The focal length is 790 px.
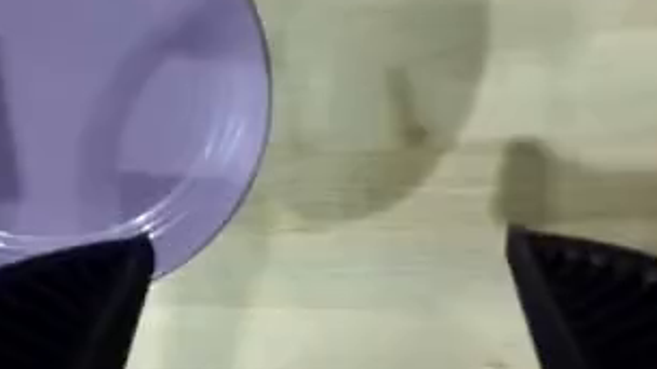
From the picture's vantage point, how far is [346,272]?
470 mm

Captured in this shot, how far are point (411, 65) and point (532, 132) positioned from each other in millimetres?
77

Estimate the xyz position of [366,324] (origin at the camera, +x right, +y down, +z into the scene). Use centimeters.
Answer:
(2.2, 8.3, 46.6)

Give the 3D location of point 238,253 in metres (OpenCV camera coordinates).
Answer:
(-0.058, 0.044, 0.507)

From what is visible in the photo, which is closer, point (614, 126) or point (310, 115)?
point (614, 126)

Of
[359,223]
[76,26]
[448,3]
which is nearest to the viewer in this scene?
[76,26]

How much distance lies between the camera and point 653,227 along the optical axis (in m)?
0.386

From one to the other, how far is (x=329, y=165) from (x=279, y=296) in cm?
9.1

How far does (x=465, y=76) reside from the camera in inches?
16.73

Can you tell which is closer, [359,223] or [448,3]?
[448,3]

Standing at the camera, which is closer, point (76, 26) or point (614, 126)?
point (76, 26)

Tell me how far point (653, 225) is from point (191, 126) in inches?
9.13

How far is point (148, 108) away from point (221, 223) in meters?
0.051

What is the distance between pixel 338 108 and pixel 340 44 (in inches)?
1.48

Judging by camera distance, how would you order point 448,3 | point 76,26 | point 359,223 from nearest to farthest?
1. point 76,26
2. point 448,3
3. point 359,223

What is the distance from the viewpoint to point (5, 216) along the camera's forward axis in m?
0.311

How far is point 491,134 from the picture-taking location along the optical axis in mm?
420

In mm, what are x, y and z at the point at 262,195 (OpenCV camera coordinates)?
(-41, 7, 495)

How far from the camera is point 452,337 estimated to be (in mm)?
441

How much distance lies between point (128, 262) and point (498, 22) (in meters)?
0.292

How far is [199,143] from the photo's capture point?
29.5 centimetres

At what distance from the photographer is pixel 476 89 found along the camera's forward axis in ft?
1.387

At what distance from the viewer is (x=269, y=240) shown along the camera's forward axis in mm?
495
